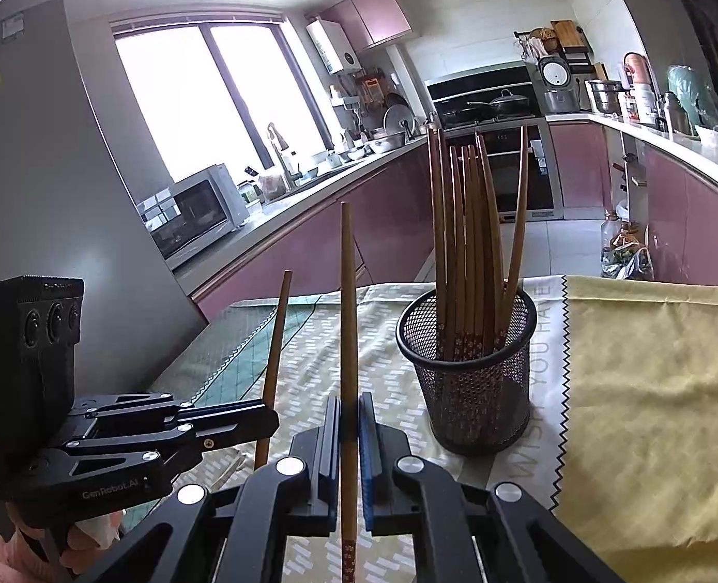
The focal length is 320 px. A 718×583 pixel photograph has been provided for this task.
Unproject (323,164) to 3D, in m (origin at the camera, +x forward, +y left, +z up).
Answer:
(1.961, 0.224, 0.837)

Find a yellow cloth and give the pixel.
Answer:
(654,409)

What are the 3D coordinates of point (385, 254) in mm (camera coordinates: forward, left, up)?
(1548, -131, 182)

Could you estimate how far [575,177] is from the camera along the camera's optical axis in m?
1.782

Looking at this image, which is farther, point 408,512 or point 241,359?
point 241,359

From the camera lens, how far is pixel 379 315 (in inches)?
15.68

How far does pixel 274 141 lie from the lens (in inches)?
57.28

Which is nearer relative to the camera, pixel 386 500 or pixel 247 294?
pixel 386 500

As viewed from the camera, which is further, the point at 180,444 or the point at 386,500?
the point at 180,444

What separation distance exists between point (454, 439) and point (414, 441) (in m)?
0.040

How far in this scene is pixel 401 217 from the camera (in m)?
1.740

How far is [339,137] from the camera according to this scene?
2269mm

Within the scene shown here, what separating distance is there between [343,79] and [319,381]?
8.774 feet

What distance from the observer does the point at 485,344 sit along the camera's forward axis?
20.0 cm

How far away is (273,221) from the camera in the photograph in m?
0.962

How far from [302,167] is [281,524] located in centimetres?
192.4

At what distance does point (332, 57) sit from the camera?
2.036 metres

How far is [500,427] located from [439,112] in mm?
2831
